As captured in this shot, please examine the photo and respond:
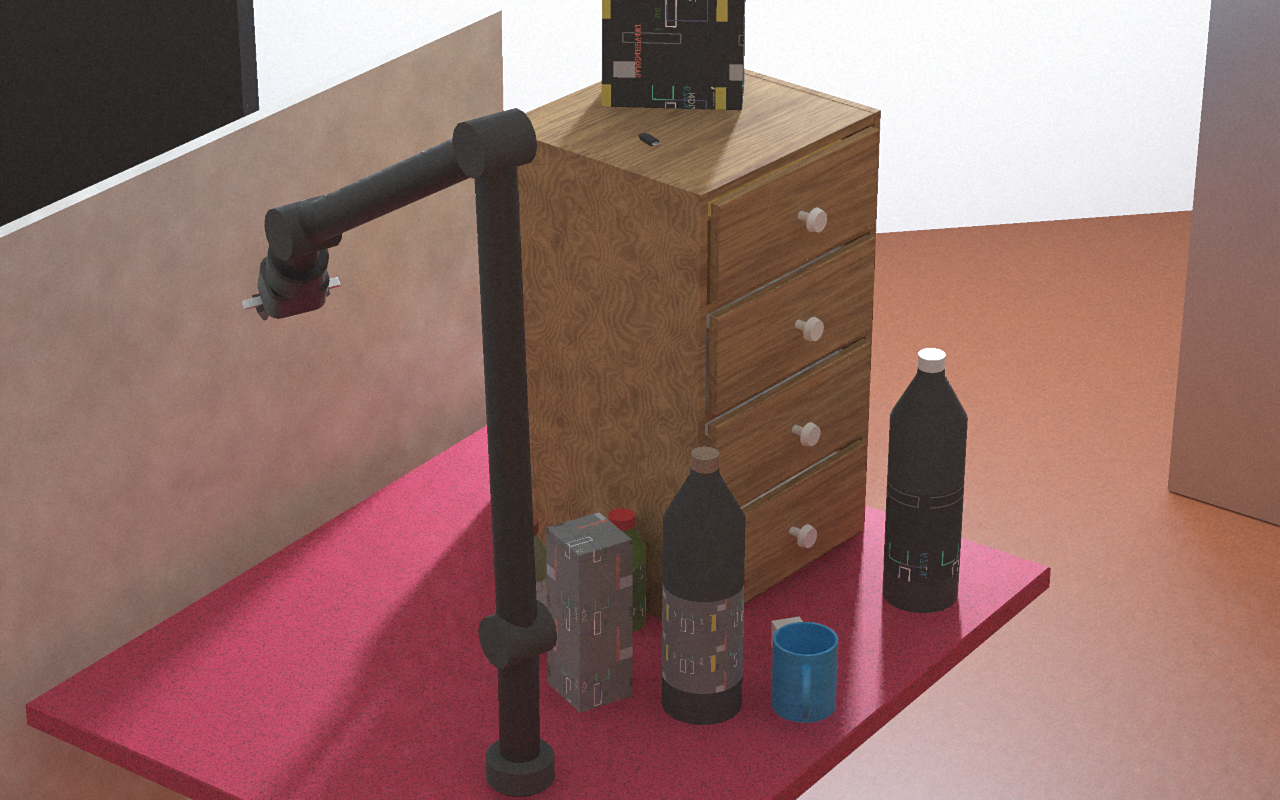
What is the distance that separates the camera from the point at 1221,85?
200.87 inches

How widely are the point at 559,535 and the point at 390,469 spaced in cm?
65.2

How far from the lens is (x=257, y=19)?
5.99 metres

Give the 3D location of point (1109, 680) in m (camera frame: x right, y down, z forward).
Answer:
(0.730, 0.436, 4.922)

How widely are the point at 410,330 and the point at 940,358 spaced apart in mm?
758

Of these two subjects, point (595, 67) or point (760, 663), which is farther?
point (595, 67)

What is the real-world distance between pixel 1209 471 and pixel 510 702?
2.40m

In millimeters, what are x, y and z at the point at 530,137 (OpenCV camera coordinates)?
(-105, -251, 3021)

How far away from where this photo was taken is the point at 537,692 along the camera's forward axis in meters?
3.28

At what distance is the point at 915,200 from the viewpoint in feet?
21.05

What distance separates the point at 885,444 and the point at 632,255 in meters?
2.22

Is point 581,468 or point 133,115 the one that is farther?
point 133,115

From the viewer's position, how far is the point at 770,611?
143.64 inches

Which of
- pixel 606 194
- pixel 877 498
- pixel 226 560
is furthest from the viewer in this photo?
pixel 877 498

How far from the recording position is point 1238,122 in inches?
201.15

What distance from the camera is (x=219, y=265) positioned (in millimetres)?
3626

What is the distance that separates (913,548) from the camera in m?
3.61
